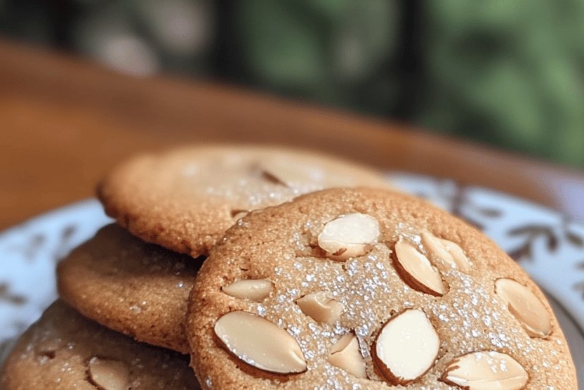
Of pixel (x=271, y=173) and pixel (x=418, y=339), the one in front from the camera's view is pixel (x=418, y=339).
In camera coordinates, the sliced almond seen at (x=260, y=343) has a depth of 233 mm.
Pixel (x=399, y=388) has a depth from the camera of 233 mm.
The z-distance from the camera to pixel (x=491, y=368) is 240 mm.
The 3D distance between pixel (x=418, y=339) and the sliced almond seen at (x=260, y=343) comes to 29 mm.
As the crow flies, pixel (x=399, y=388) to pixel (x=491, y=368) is 19 mm.
